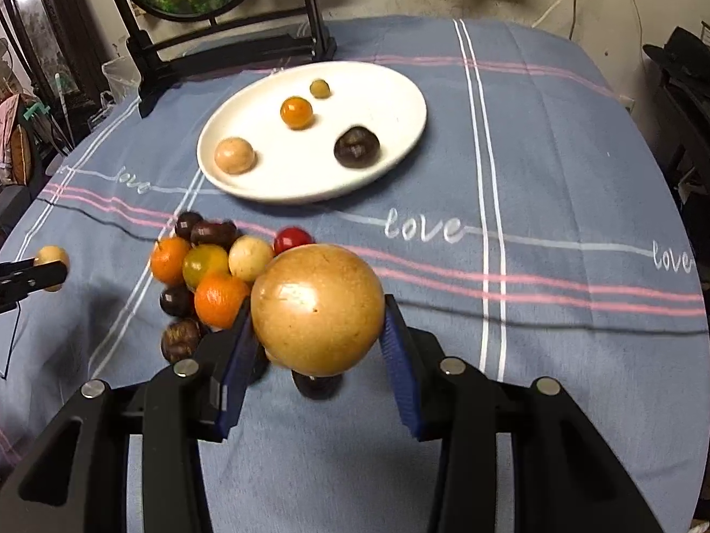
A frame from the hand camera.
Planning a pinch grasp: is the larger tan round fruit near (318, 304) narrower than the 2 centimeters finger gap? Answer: No.
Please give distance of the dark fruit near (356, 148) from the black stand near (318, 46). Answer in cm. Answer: Just about 23.6 centimeters.
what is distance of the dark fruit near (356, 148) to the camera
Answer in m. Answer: The depth is 0.301 meters.
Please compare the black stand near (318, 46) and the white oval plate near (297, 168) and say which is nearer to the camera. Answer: Pretty sure it's the white oval plate.
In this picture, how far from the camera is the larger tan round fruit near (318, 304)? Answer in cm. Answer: I'd estimate 9.7 centimeters.
